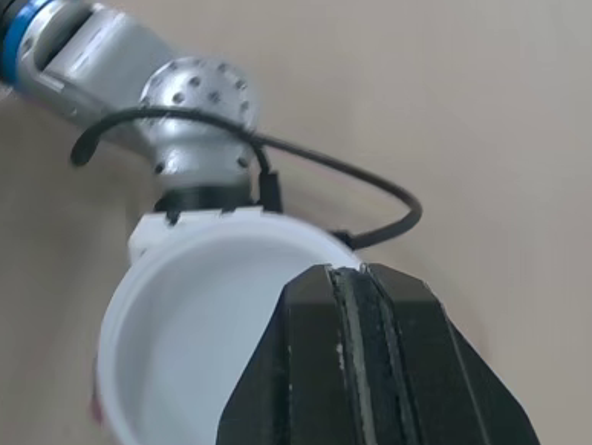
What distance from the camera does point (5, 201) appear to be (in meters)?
0.32

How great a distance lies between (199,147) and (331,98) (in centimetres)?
13.1

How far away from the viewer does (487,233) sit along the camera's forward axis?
1.117 ft

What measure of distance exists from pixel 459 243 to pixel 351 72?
0.450 feet

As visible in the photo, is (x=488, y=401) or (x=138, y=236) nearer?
(x=488, y=401)

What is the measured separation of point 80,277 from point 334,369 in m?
0.26

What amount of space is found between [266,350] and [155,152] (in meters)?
0.22

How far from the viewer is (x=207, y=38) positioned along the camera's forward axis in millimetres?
397

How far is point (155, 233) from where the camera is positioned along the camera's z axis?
0.846 ft

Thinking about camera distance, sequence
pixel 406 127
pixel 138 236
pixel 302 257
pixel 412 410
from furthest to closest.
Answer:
pixel 406 127 → pixel 138 236 → pixel 302 257 → pixel 412 410

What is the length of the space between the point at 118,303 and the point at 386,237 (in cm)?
19.8

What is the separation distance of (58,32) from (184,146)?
0.09 metres

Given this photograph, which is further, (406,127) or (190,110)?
(406,127)

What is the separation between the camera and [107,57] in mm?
287

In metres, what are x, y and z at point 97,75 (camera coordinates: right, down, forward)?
(-0.094, -0.070, 0.285)

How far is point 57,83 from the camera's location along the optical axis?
0.943 ft

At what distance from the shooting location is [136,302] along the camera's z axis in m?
0.15

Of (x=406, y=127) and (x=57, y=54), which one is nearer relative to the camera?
(x=57, y=54)

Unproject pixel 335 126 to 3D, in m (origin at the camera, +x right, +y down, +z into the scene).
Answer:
(0.024, -0.059, 0.367)

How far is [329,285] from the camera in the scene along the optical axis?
0.258 feet

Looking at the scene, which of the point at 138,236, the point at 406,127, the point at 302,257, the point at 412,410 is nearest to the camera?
the point at 412,410

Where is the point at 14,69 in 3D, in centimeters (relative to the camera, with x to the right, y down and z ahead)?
(-13.8, -7.5, 29.5)

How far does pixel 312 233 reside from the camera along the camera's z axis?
0.482ft
